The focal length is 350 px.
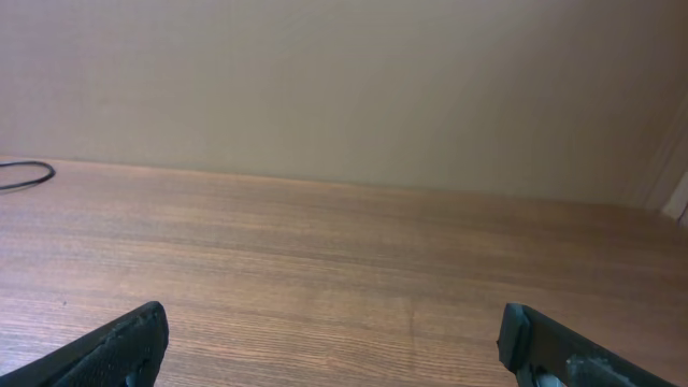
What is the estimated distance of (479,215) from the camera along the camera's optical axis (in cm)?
54.5

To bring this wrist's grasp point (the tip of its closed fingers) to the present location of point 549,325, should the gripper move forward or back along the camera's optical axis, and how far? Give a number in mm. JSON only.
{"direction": "back", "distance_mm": 17}

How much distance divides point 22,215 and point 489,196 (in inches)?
28.07

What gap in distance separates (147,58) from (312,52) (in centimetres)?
27.2

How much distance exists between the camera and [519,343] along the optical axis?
8.8 cm

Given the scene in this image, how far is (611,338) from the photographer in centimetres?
33.5

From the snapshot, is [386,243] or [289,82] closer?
[386,243]

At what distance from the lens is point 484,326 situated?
0.340m

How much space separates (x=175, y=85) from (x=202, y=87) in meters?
0.046

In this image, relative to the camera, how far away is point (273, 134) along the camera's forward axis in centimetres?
60.6

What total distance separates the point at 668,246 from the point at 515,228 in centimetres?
20.9

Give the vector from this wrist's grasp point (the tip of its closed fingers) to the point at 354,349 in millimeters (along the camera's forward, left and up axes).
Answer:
(213, -12, -104)

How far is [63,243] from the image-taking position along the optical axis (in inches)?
16.57

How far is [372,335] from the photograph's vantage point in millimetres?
322

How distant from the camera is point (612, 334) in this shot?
338 millimetres

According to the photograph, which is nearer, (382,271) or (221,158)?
(382,271)

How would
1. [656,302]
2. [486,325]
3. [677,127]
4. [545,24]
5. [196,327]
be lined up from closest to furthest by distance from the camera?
[196,327], [486,325], [656,302], [545,24], [677,127]

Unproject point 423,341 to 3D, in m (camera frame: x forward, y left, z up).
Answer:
(0.320, -0.076, -0.137)

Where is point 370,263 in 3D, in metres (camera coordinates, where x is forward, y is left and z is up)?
(0.419, -0.036, -0.086)

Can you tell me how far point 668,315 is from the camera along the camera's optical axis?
0.366m

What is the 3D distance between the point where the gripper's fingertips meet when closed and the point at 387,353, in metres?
0.240

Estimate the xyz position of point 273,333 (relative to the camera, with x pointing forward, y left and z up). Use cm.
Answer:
(31.8, 6.1, -12.9)

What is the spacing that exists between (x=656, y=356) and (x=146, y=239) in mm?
557

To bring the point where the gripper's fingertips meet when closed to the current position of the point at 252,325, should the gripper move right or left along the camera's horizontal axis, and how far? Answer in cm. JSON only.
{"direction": "left", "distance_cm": 8.3}

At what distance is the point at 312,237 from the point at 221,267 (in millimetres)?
122

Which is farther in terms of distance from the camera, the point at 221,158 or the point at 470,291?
the point at 221,158

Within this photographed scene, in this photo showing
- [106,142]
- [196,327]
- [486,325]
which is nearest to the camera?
[196,327]
